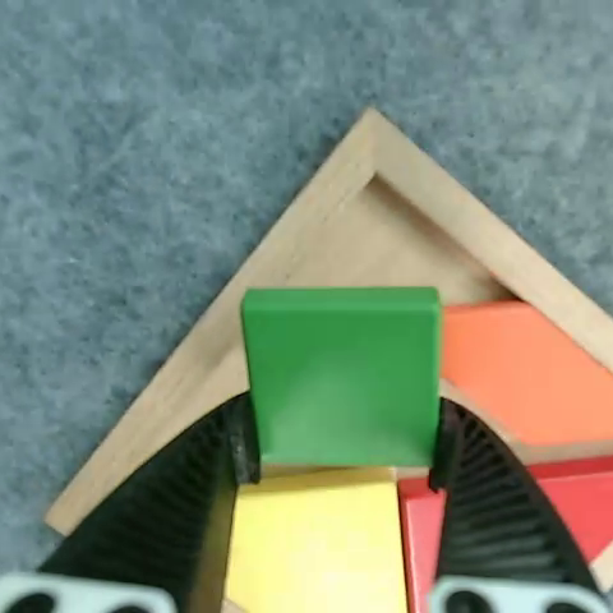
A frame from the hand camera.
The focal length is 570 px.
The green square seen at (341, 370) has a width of 1.4 inches.
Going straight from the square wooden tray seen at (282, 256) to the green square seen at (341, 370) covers 1.3 inches.
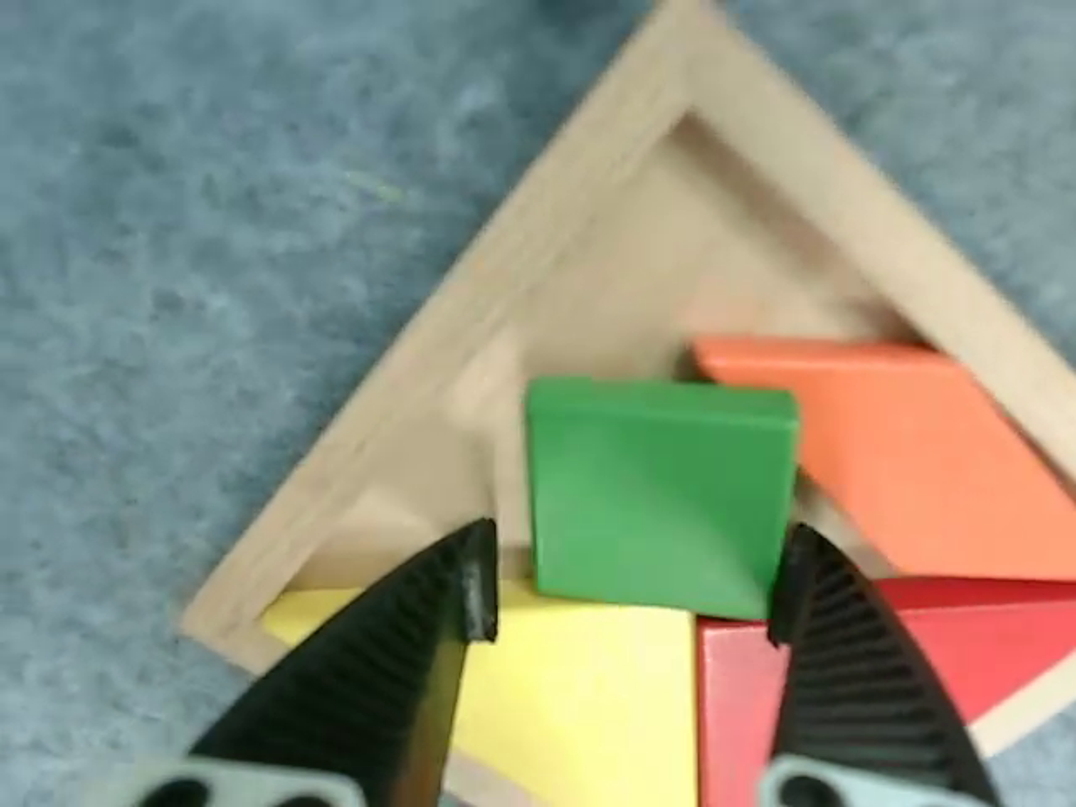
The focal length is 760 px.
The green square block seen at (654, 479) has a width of 1.5 inches.
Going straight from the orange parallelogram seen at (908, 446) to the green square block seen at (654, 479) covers 1.4 inches.
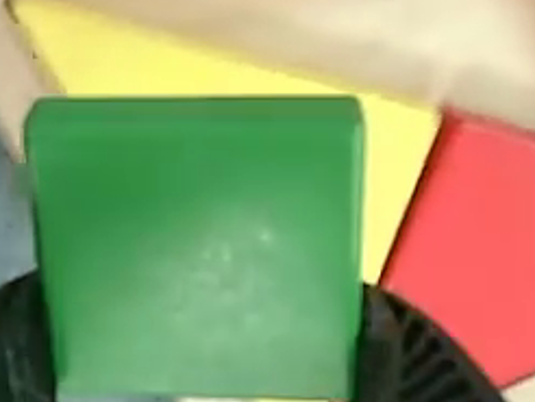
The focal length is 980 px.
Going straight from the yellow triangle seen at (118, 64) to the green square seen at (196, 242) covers 1.9 inches.
